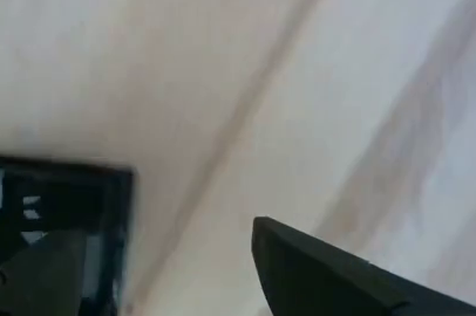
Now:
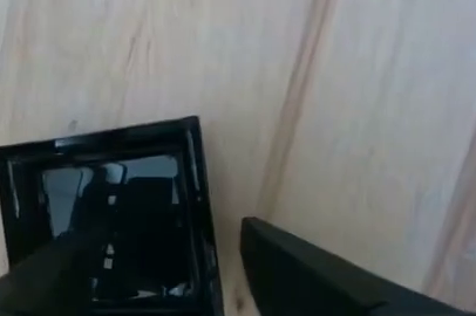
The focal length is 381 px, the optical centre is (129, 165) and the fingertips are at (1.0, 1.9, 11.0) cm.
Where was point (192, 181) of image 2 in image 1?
[118, 213]
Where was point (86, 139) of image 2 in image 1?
[31, 161]
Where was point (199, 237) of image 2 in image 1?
[114, 252]
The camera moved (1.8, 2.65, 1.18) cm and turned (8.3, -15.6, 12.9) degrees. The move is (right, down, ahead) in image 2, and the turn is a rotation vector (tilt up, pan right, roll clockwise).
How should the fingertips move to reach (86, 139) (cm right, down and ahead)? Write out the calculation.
In image 1: (31, 161)
Lens distortion: small
Without the rotation = (31, 161) rotated by (-8.3, 15.6, -12.9) degrees = (143, 226)
Disparity in y = 226 - 139 = 87 px
Pixels from centre = 226 - 165 = 61 px
Depth = (focal length * move down - pixels from centre * move ahead) / disparity = (381 * 2.65 - 61 * 1.18) / 87 = (1009.65 - 71.98) / 87 = 937.67 / 87 = 10.8 cm
Right of the camera = (x - centre x) * depth / focal length = (86 - 129) * 10.8 / 381 = -1.2 cm
Down from the camera = (y - centre y) * depth / focal length = (139 - 165) * 10.8 / 381 = -0.7 cm
From the fingertips = (right, down, depth) - fingertips = (-1.2, -0.7, 10.8) - (1.0, 1.9, 11.0) = (-2.2, -2.6, -0.2) cm
Between the fingers? no
